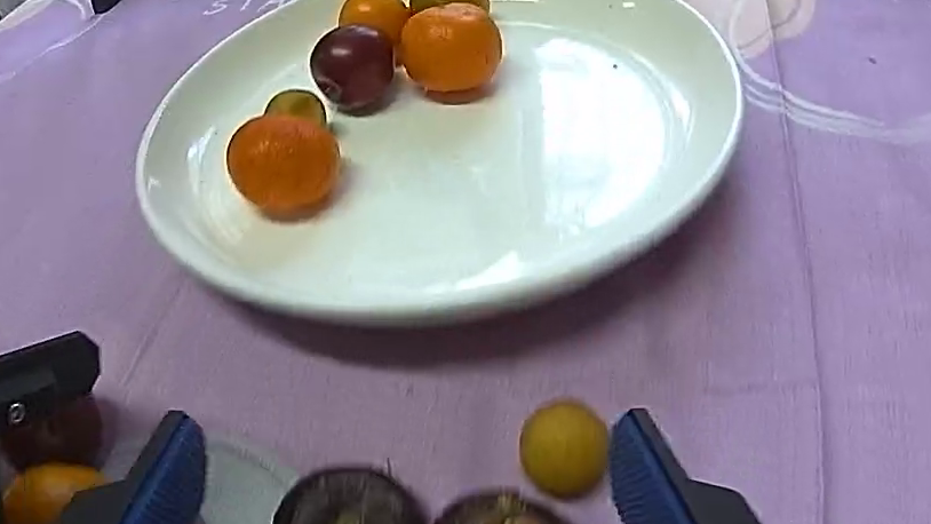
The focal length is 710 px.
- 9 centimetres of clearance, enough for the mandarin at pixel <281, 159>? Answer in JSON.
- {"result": true}
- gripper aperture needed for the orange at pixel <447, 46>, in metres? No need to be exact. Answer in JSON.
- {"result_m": 0.05}
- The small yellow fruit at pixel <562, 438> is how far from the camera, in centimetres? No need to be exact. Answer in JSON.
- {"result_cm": 18}
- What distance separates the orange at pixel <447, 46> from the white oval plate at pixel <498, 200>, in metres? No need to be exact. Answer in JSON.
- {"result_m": 0.08}
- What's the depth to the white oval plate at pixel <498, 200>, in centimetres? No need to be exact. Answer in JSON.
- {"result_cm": 27}
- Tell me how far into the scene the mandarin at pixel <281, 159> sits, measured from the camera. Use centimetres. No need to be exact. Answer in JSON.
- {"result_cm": 26}
